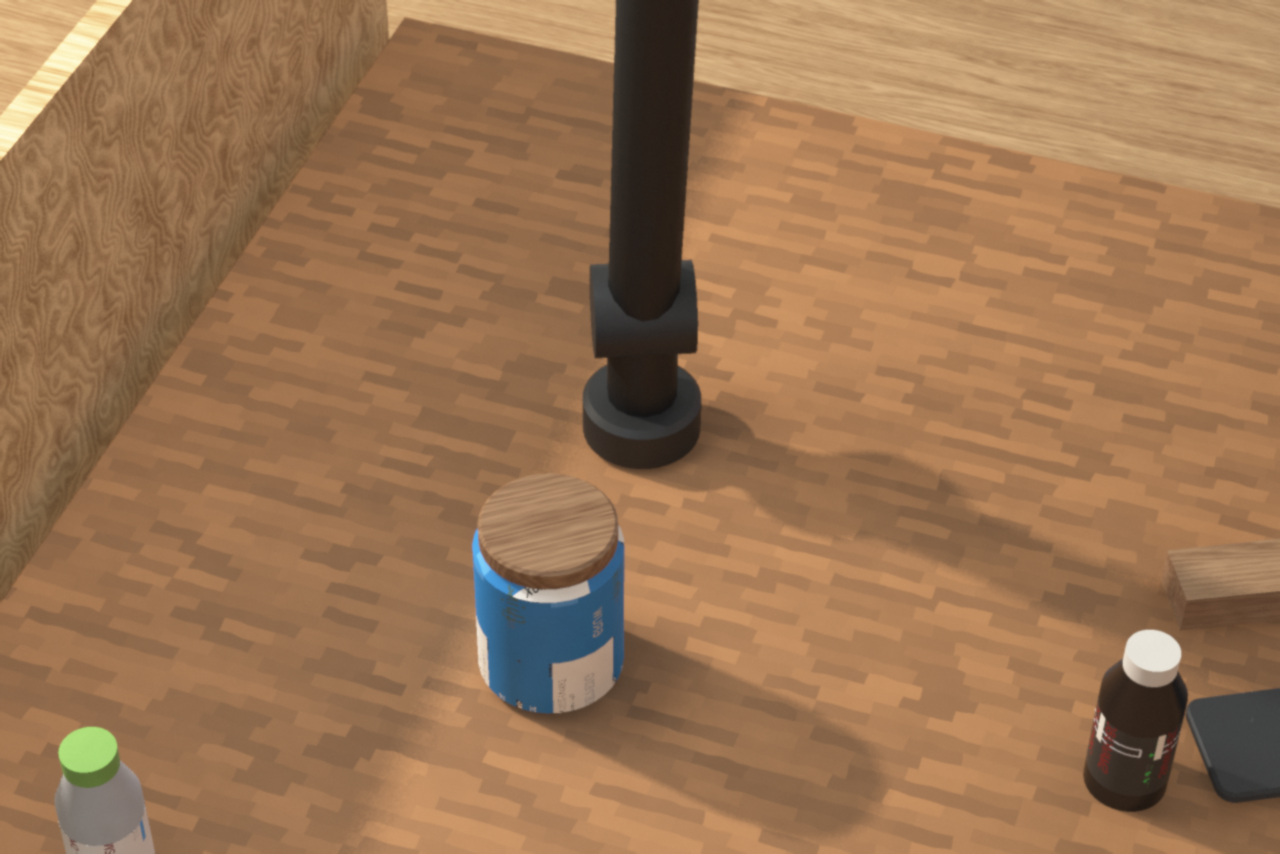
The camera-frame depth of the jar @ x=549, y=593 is 4.9 feet.
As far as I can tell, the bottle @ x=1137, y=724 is 4.8 feet from the camera.
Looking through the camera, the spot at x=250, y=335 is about 5.9 feet away.
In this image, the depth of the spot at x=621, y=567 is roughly 5.0 feet.
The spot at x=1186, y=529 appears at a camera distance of 5.5 feet.
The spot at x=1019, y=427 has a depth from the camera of 5.7 feet.
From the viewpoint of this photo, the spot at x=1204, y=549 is 5.3 feet away.
